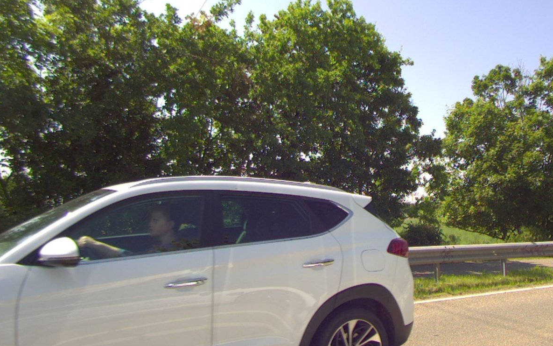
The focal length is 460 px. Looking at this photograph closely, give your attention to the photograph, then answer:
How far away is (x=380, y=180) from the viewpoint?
1526 centimetres

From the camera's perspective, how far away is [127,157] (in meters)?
12.9

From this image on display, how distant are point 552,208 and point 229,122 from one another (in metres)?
15.8

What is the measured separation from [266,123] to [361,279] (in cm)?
971

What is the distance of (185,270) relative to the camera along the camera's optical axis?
2.99 meters

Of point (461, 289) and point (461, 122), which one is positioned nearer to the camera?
point (461, 289)

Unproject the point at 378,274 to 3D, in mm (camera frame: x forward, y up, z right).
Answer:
(3586, -782, 816)

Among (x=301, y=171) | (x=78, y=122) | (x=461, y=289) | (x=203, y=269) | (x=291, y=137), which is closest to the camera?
(x=203, y=269)

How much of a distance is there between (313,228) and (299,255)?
274 mm

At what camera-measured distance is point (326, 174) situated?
1352 centimetres

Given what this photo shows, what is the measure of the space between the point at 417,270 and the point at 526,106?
2134 centimetres

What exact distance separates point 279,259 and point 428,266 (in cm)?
140

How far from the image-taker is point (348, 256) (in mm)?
3509

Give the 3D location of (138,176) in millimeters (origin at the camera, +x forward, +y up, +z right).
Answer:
(11598, -91, -3317)

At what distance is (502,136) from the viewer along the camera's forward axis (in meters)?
19.4

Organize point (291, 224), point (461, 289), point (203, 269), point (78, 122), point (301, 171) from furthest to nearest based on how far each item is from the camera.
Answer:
point (301, 171)
point (78, 122)
point (461, 289)
point (291, 224)
point (203, 269)

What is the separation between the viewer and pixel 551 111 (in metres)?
23.0

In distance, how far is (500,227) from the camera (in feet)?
69.1

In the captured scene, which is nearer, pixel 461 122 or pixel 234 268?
pixel 234 268

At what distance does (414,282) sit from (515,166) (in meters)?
17.2

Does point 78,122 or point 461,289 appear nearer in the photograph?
point 461,289

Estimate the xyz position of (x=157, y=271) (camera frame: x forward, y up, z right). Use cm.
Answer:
(291, -59, -73)

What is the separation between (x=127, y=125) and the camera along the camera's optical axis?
12.0 meters
